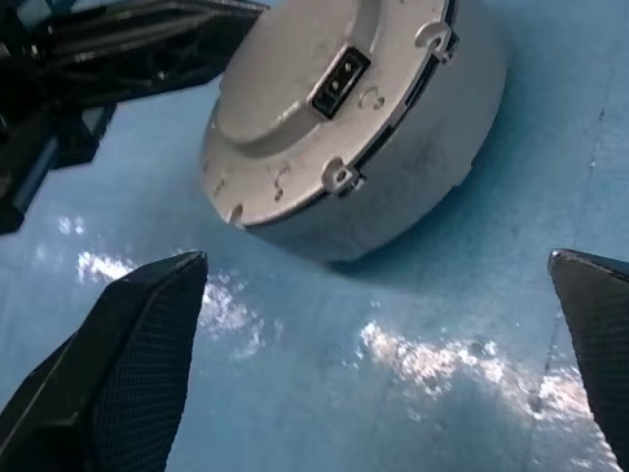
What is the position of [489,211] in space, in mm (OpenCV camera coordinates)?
(48, -7, 140)

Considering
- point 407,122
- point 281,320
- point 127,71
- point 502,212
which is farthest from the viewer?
point 281,320

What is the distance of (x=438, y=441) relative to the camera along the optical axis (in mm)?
131

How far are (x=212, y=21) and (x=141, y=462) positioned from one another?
0.126m

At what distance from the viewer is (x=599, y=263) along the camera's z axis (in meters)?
0.086

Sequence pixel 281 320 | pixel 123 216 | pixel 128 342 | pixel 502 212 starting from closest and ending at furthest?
pixel 128 342 < pixel 502 212 < pixel 281 320 < pixel 123 216

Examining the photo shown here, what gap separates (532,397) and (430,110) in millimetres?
70

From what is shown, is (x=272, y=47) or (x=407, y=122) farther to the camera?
(x=272, y=47)

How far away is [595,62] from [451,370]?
92 mm

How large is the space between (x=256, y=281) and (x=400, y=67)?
0.349 ft

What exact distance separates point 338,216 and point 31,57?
0.108m

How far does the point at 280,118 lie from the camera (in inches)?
5.23

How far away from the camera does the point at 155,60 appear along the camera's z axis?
157 millimetres

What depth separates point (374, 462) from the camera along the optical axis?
141 millimetres

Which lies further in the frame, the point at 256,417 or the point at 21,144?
the point at 256,417

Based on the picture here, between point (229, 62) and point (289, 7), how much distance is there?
0.083 feet

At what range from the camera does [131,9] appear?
0.508 ft

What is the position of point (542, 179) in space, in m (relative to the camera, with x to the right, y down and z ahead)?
(0.060, -0.015, 0.134)

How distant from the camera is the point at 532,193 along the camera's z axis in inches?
5.29

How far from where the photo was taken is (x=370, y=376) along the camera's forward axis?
0.494ft

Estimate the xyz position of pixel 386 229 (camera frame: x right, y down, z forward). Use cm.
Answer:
(2.0, -0.2, 14.0)

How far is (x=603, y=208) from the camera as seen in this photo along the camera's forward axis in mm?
122

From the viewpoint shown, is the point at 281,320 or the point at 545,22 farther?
the point at 281,320
